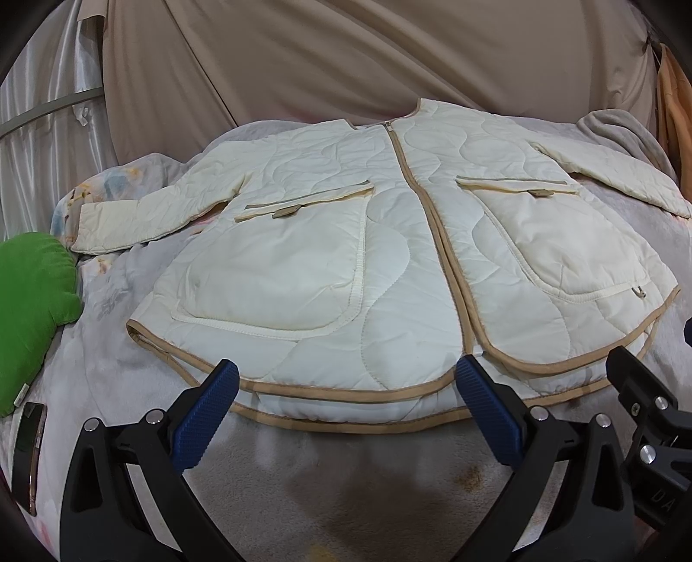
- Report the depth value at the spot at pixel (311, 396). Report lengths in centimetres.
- Looks like 12.4 cm.
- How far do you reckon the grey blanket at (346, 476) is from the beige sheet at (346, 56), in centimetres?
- Somewhere around 66.1 cm.
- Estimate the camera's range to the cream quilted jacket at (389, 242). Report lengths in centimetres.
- The camera is 20.7 cm from the cream quilted jacket at (389, 242).
